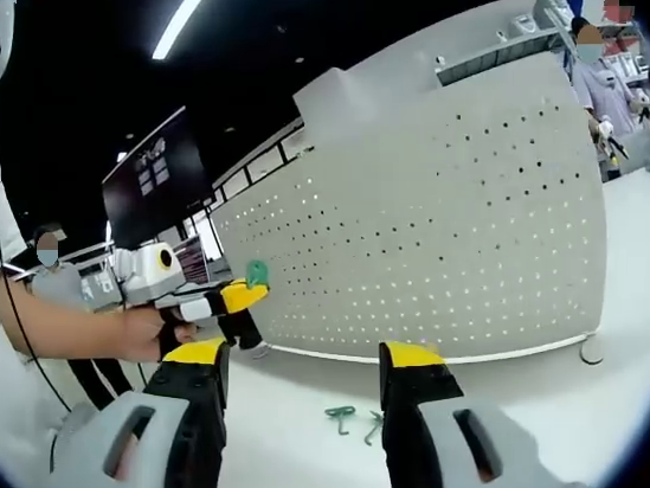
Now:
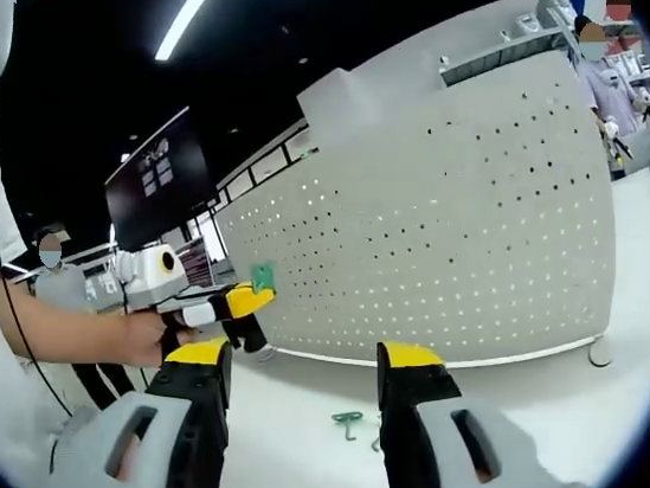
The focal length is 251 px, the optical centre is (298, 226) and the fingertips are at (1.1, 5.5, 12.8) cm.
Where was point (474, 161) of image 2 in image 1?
[464, 161]
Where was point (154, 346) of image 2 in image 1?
[152, 341]
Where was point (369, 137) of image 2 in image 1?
[363, 138]
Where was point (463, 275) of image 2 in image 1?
[453, 273]
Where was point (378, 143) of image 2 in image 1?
[371, 144]
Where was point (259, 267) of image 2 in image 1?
[254, 264]
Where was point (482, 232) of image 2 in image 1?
[472, 231]
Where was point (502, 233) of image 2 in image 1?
[491, 232]
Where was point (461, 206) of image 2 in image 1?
[451, 205]
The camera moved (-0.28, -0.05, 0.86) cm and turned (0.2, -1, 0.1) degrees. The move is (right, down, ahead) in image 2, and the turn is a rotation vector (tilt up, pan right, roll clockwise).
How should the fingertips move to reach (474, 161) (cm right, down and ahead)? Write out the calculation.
Same point in image 1: (464, 161)
Lens distortion: too large to triangulate
Estimated depth ≈ 22.2 cm
Right of the camera ≈ 19.4 cm
Down from the camera ≈ -7.2 cm
From the fingertips = (right, down, depth) − fingertips = (19.4, -7.2, 22.2) − (1.1, 5.5, 12.8) = (18.3, -12.7, 9.4) cm
Would the fingertips close on that exact spot? no
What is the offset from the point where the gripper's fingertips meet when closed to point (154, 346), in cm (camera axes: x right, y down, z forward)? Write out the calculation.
Same point in image 1: (152, 341)
Lens distortion: too large to triangulate
Estimated depth ≈ 24.1 cm
Right of the camera ≈ -17.4 cm
Down from the camera ≈ 14.5 cm
From the fingertips = (right, down, depth) − fingertips = (-17.4, 14.5, 24.1) − (1.1, 5.5, 12.8) = (-18.5, 9.0, 11.3) cm
Would the fingertips close on that exact spot? no
